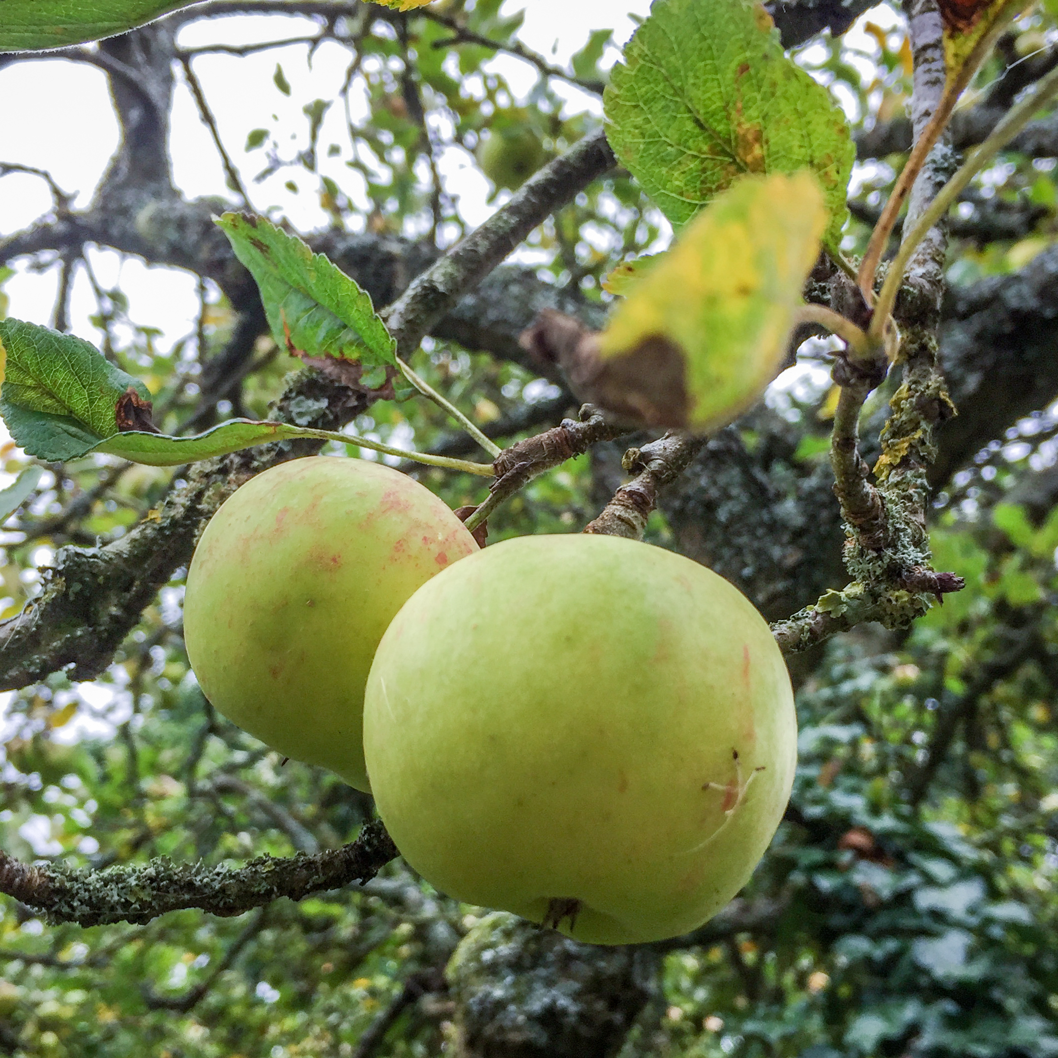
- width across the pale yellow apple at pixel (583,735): 7 cm.
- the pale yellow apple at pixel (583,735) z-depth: 19 cm.
